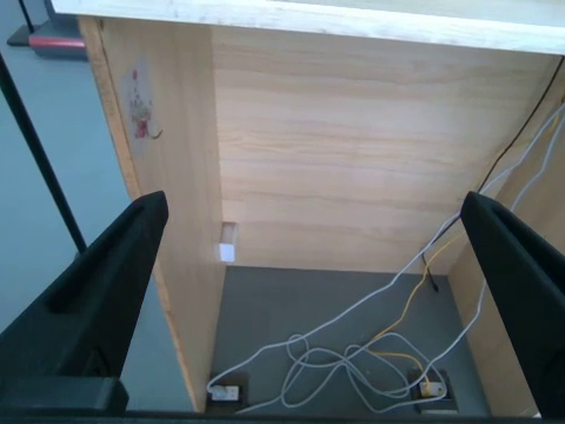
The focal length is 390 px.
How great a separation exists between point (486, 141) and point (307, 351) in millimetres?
701

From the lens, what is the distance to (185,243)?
66.0cm

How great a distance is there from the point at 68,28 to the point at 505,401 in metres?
2.300

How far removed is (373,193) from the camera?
3.477 feet

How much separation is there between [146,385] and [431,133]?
0.962 meters

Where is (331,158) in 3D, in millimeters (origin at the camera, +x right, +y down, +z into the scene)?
(118, -127, 982)

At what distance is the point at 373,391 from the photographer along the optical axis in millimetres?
1044

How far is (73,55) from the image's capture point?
2044mm

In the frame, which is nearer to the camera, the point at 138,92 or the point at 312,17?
the point at 312,17

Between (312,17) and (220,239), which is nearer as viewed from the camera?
(312,17)

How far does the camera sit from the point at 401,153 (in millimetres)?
971

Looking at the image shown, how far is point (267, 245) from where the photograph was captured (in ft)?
3.947

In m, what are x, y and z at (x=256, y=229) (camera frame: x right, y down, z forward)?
(-0.075, 0.053, 1.151)

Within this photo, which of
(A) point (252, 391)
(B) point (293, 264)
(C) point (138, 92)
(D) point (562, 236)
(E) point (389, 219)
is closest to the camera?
(C) point (138, 92)

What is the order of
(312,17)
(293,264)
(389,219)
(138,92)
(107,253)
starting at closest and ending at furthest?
(107,253) < (312,17) < (138,92) < (389,219) < (293,264)

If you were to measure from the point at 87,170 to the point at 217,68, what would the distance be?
39.25 inches

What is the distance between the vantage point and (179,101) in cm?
56.7

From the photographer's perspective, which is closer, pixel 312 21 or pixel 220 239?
pixel 312 21

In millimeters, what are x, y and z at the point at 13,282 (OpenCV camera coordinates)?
(-800, 210, 1217)

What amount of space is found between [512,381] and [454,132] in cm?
61.2

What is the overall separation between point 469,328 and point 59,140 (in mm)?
1655

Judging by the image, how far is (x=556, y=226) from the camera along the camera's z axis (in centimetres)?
85.4

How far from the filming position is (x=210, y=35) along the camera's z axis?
2.543 ft
